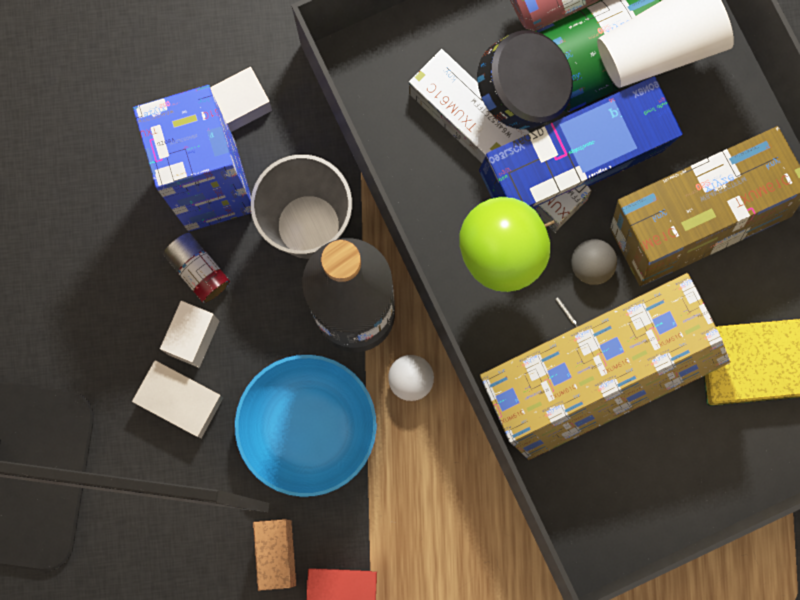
Estimate the true distance between the ball at x=594, y=262 and the box at x=194, y=158. Tell me briefly. -> That's roughly 0.39 m.
What's the distance to the bottle at x=350, y=294 from the camera position? Tell me briefly. -> Depth: 1.33 m.
Measure the bottle at x=350, y=294 to point x=782, y=479, straight line. Tell me briefly. -> Somewhere around 0.48 m.
What's the depth to point x=782, y=479? Tell me briefly. -> 1.53 m, roughly.
Along the viewing direction, how far away is the battery at x=196, y=267? Tell me briefly. -> I'd say 1.54 m.
